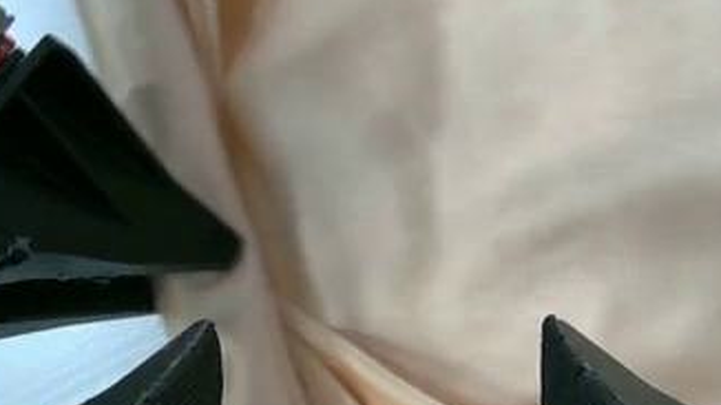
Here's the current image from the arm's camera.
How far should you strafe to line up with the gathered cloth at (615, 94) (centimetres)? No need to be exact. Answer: About 6 centimetres to the right.
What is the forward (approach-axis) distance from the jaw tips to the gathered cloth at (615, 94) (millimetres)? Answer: 85 millimetres from the fingertips.
